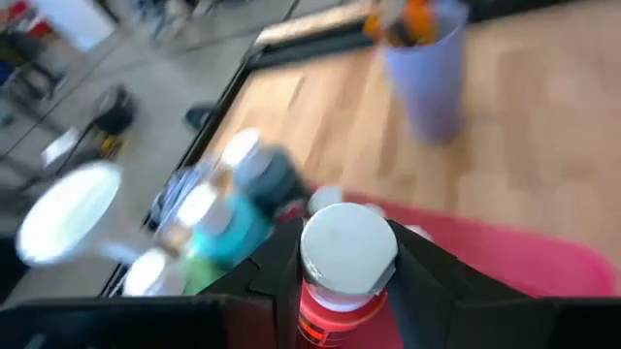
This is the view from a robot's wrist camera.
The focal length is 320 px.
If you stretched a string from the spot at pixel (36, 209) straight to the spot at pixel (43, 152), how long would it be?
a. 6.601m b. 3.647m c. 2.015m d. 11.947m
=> b
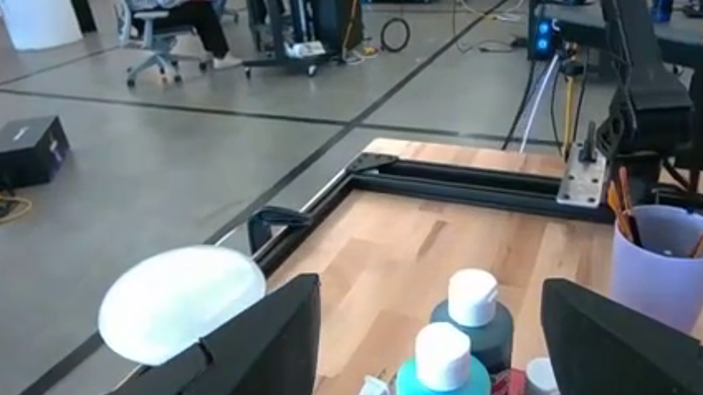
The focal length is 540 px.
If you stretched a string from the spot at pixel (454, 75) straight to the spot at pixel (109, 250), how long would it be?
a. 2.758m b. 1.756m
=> a
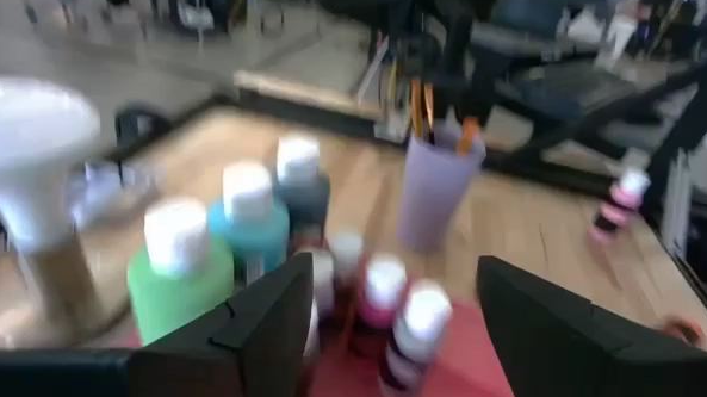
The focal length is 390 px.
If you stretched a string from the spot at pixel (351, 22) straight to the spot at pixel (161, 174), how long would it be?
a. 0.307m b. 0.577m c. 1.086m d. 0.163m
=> a
